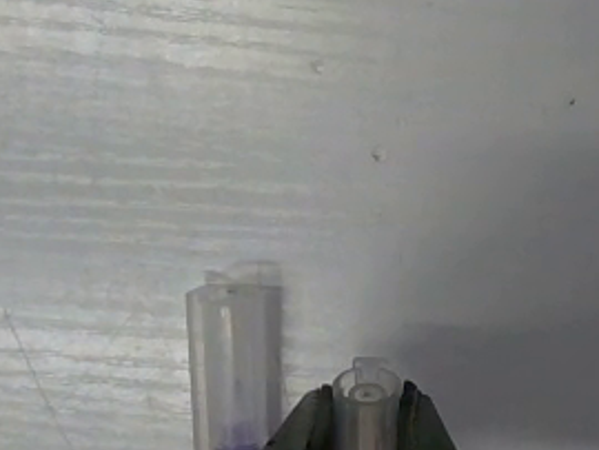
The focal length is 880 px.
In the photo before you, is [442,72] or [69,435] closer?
[442,72]

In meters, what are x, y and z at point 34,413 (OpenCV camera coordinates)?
(-0.053, 0.038, 0.179)

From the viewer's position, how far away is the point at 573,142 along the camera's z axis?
0.146m

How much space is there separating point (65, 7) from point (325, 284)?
0.214ft

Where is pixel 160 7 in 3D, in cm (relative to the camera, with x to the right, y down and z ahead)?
(-2.3, -3.6, 15.5)

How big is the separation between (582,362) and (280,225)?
0.199ft

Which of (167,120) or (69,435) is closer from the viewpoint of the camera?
(167,120)

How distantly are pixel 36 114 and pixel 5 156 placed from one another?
1.0cm

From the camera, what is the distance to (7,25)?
161mm

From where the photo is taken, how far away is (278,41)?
15.2 cm

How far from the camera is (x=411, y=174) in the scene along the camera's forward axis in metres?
0.153

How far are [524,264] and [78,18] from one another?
88mm

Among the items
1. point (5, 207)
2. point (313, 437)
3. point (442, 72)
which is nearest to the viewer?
point (313, 437)

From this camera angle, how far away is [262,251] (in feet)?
0.530

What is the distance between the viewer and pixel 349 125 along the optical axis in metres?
0.153

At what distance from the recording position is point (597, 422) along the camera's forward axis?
157mm

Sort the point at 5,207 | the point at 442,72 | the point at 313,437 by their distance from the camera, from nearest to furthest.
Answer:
the point at 313,437 < the point at 442,72 < the point at 5,207

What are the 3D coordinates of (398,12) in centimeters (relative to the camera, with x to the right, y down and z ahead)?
(1.7, -3.5, 14.7)

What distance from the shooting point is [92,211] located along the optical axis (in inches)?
6.54

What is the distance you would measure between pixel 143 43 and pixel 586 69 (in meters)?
0.075

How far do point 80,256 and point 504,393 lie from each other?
0.084 meters

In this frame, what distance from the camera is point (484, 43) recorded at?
0.145 m
